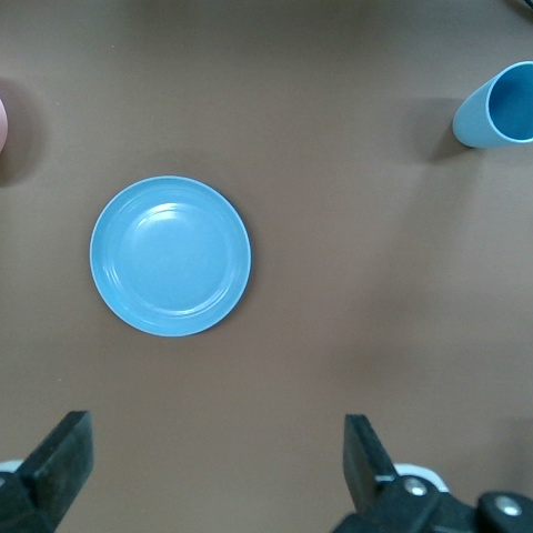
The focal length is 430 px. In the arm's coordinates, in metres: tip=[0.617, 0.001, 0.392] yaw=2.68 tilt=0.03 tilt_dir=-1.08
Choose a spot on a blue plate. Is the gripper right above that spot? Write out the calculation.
Blue plate: at (170, 244)
Spot straight below the gripper: (247, 284)
Gap right in the picture ≈ -0.097 m
Gap up in the picture ≈ 0.052 m
Picture right, in the arm's axes = (cos(yaw), sin(yaw)) = (cos(2.68), sin(2.68)) = (-0.895, 0.445)
Picture up, in the arm's axes = (-sin(yaw), cos(yaw)) = (-0.445, -0.895)
Move = gap right × picture right + gap up × picture up = -0.097 × (-0.895, 0.445) + 0.052 × (-0.445, -0.895) = (0.064, -0.090) m
Goal = tip + move = (0.617, 0.001) + (0.064, -0.090) = (0.681, -0.089) m
Length of the move = √(0.064² + (-0.090)²) = 0.110 m
Lined up (within 0.02 m)? 0.110 ≥ 0.02, so no
